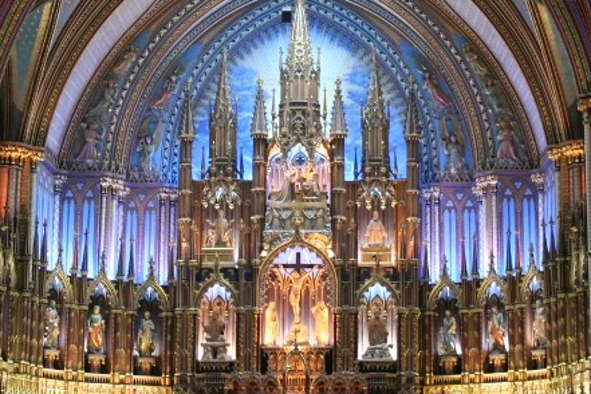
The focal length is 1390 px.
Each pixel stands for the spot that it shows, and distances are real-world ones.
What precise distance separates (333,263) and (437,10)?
7.52 meters

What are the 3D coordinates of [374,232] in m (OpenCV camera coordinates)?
(2.17, 0.97, 38.18)

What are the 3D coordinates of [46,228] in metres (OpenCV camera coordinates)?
(-6.50, 0.81, 36.52)

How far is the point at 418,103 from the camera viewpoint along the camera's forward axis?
39609 millimetres

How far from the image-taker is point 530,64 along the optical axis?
34342 mm

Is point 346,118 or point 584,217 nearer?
point 584,217

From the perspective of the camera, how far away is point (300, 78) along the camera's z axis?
38765 mm

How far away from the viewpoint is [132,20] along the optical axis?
38.0 metres

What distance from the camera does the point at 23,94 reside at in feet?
110

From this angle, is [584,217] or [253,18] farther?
[253,18]

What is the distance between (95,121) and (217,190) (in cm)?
385

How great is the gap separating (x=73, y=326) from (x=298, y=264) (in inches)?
248

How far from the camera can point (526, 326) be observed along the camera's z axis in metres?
35.3

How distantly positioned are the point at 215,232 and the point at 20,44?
8.15m

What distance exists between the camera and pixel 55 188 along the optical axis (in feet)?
123

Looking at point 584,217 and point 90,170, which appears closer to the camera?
point 584,217

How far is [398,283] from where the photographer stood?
123ft

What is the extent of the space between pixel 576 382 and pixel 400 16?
40.5 feet

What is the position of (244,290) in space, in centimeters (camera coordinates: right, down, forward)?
(-137, 250, 3769)

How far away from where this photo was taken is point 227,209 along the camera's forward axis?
1520 inches

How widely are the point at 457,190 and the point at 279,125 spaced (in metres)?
5.28
